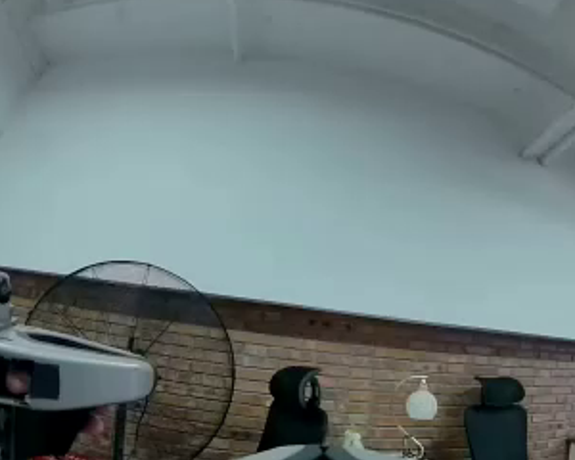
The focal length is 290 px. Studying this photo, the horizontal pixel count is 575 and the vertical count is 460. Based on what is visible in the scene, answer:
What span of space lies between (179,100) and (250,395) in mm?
1772

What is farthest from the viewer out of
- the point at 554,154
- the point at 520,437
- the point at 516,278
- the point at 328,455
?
the point at 554,154

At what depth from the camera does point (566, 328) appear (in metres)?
1.24

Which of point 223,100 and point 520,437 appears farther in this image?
point 223,100

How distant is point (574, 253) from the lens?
1466 mm

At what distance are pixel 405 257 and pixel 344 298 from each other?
397 millimetres

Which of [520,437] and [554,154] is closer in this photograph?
[520,437]

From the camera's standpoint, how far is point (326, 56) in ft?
6.39

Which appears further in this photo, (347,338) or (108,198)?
(108,198)

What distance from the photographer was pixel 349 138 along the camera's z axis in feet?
5.63

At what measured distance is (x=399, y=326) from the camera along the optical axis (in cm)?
137.1

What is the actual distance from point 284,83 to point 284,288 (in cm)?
136.0

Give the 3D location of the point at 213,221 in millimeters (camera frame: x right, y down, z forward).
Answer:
(-364, -48, 1461)

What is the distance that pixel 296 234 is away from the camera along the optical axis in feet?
4.72

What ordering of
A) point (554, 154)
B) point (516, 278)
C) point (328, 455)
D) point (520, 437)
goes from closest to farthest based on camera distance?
point (328, 455) < point (520, 437) < point (516, 278) < point (554, 154)

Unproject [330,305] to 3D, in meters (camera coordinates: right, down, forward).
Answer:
(0.195, 0.344, 1.288)

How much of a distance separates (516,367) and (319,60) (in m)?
2.38

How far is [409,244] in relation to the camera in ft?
4.71

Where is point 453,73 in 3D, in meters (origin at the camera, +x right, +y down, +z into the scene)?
(1.094, -1.149, 1.805)

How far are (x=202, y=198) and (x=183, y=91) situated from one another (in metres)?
0.85

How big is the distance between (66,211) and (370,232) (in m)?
1.66

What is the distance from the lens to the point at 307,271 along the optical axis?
4.460 feet

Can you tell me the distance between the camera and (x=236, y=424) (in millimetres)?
1163
